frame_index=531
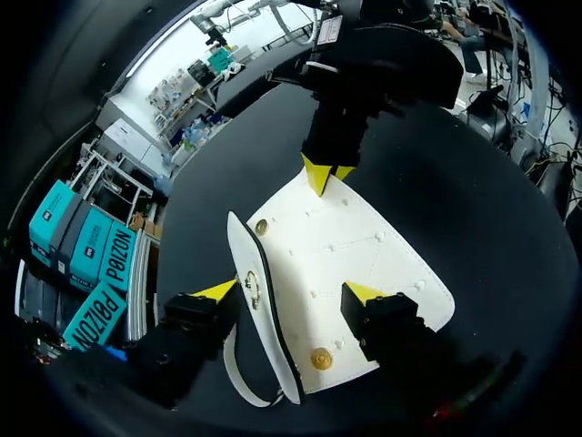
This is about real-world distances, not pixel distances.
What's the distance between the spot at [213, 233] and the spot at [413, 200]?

about 31.8 centimeters

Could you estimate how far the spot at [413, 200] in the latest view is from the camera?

about 17.5 centimeters

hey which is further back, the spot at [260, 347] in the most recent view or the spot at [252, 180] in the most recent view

the spot at [252, 180] in the most recent view

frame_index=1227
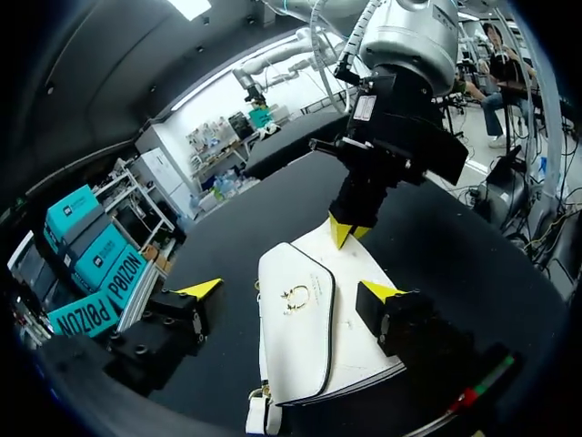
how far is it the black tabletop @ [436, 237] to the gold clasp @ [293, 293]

about 18.3 centimeters

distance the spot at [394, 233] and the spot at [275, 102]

about 478.6 centimeters

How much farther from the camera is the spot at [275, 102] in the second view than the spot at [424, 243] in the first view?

393.3 centimeters

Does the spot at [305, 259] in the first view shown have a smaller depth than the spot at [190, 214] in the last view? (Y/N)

Y

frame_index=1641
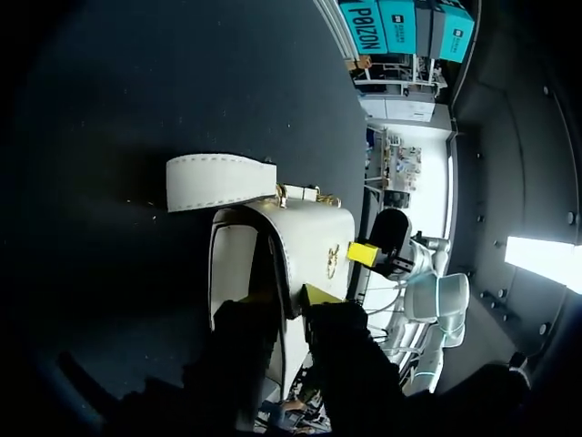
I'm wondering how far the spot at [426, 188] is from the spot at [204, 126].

about 555.0 centimeters

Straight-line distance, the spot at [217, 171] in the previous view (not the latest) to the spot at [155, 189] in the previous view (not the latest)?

about 172.2 centimeters

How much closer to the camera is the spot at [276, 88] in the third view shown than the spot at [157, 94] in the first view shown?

312.0 centimeters

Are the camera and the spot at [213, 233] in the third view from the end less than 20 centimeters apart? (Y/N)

N

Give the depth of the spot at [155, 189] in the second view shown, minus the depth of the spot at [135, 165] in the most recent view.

327.1 centimeters

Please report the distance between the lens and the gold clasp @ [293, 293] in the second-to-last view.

about 17.3 centimeters

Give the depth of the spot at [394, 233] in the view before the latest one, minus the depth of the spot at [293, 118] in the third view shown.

5.1 centimeters

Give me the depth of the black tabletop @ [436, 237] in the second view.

about 18.5 centimeters

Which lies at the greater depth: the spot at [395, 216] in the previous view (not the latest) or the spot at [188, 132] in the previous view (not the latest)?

the spot at [188, 132] in the previous view (not the latest)

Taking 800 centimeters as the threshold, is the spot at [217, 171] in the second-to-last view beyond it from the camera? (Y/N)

N

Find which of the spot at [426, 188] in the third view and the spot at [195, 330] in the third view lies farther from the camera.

the spot at [426, 188] in the third view

